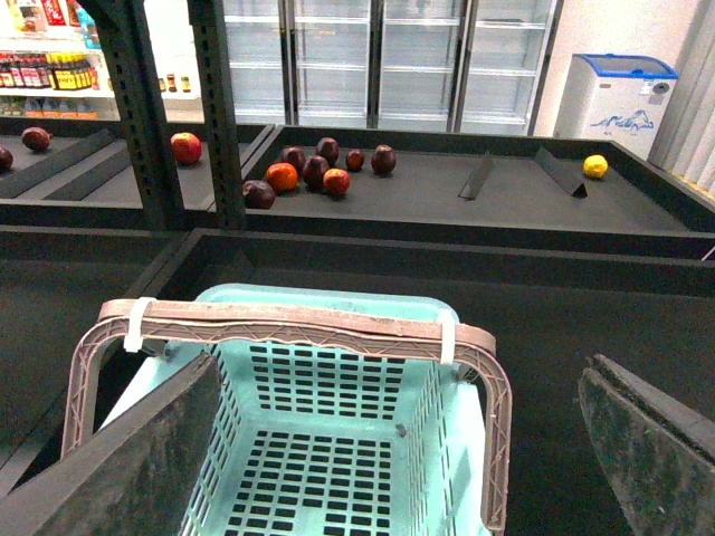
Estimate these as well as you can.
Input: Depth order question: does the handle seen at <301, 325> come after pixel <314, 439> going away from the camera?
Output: no
